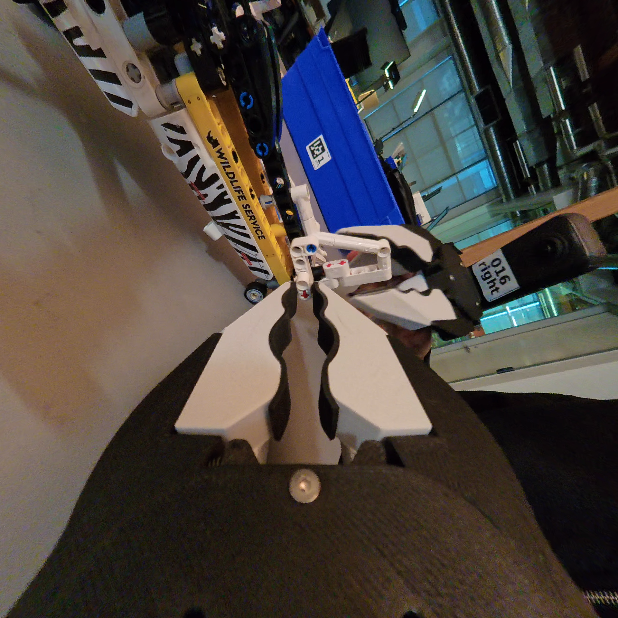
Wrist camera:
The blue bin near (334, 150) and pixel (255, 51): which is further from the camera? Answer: the blue bin near (334, 150)
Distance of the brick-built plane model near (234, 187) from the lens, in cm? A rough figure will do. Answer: around 11 cm
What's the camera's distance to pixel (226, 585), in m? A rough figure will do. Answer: around 0.04 m
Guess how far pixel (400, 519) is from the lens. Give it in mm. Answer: around 46 mm
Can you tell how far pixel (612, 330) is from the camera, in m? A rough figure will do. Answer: around 2.68 m
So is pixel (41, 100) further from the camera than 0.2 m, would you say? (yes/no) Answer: no
